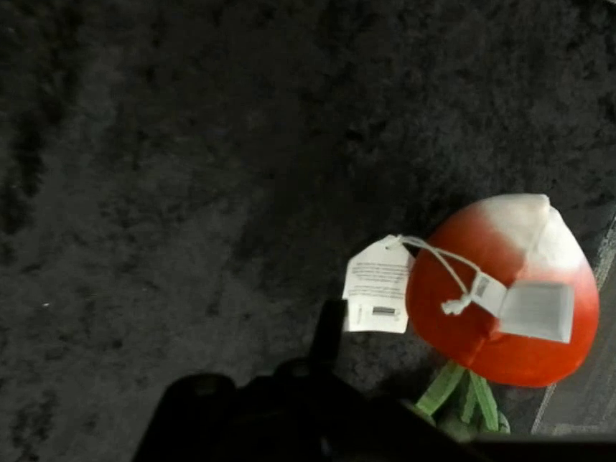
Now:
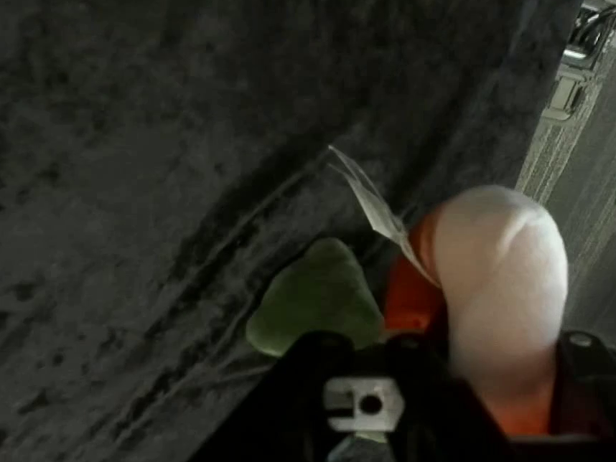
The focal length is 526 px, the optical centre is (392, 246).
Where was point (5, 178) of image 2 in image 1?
[62, 424]
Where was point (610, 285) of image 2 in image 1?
out of view
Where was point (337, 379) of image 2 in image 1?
on the gripper
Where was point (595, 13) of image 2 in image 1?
hidden
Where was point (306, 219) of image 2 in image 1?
hidden
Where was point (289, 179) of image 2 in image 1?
hidden
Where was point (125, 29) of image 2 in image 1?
[191, 301]
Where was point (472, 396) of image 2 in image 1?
on the gripper
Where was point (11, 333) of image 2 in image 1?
out of view
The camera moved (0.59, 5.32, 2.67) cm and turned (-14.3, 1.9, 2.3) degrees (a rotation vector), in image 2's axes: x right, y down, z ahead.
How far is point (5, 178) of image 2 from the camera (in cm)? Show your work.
Same point in image 1: (62, 424)
Lens distortion: small
Corrected for the turn = (62, 424) rotated by (14.3, -1.9, -2.3) degrees = (60, 301)
Shift in y = 301 - 178 = 123 px
Pixels from centre = 301 - 246 = 55 px
Depth = (focal length · move down - pixels from centre · move ahead) / shift = (526 · 5.32 - 55 · 2.67) / 123 = (2798.32 - 146.85) / 123 = 2651.47 / 123 = 21.6 cm
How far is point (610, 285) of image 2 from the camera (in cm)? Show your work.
Same point in image 1: out of view, so can't triangulate
Estimated depth ≈ 182.4 cm
